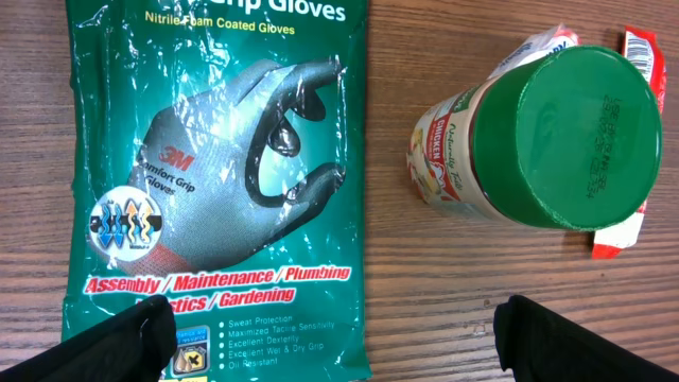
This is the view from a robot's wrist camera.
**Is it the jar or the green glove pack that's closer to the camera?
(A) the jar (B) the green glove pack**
(A) the jar

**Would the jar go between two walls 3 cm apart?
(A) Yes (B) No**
(B) No

